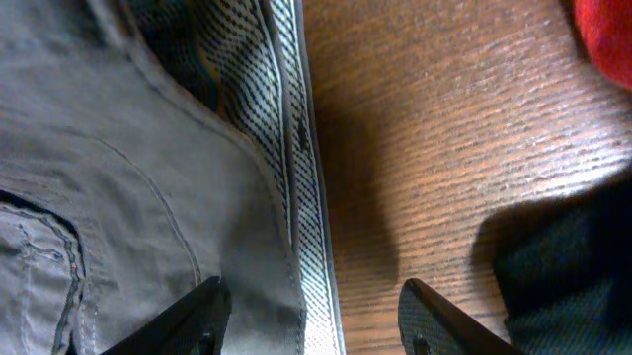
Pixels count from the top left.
**Question:** Find the distance between the spot at (x=345, y=322) and the camera.
**Answer:** 11.6 centimetres

**Question:** Is it more than 3 centimetres from the camera to the spot at (x=469, y=331)?
**Answer:** yes

**Question:** Please report the distance between the lens and the spot at (x=528, y=226).
**Answer:** 8.7 centimetres

**Question:** What's the distance to the spot at (x=169, y=313) from the camera position?
**Answer:** 6.8 centimetres

**Question:** How long would a straight line from the spot at (x=395, y=295) to the spot at (x=345, y=322) be?
**Answer:** 2.3 centimetres

**Question:** What is the distance between the camera and the spot at (x=395, y=295)?
**Answer:** 10.6 centimetres

